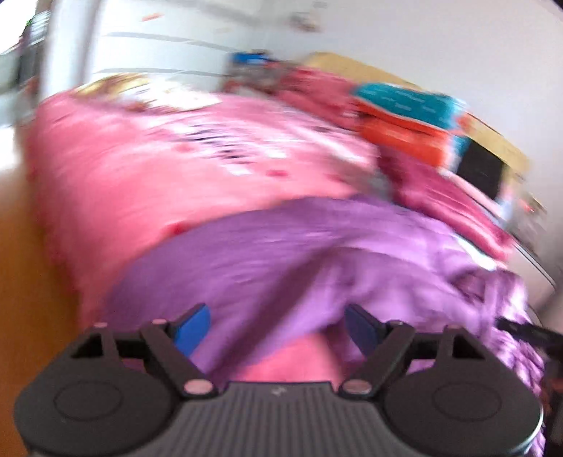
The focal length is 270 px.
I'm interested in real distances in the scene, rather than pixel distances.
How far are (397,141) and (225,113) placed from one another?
0.946 meters

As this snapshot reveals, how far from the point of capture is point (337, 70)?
1.885 metres

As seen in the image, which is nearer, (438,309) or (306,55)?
(438,309)

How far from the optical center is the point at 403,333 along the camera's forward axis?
83 millimetres

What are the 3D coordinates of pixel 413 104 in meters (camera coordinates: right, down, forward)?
(0.691, -0.667, 1.201)

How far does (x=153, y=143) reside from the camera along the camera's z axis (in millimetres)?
488

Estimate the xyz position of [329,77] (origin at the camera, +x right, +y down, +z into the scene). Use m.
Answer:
(0.319, -1.018, 1.590)

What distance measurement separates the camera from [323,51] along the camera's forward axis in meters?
1.960

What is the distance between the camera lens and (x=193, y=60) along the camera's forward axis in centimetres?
193.9

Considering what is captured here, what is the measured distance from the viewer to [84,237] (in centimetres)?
28.1

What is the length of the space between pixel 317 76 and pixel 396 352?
1.887 meters

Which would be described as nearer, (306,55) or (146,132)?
(146,132)

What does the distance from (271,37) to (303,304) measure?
2755 millimetres

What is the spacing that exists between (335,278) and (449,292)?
0.177 m

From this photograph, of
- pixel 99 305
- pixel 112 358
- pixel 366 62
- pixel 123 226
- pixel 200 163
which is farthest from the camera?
pixel 366 62

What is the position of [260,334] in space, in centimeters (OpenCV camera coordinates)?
(-1.7, 8.5, 20.6)

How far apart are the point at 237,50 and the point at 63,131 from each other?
2.331 m

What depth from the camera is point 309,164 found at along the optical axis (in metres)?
0.697

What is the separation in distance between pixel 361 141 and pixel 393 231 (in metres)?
1.134

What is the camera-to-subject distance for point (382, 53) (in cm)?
168.9

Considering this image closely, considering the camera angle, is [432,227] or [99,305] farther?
[432,227]

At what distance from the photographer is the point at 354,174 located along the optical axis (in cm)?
78.2

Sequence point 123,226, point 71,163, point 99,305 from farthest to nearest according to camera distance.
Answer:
point 71,163, point 123,226, point 99,305
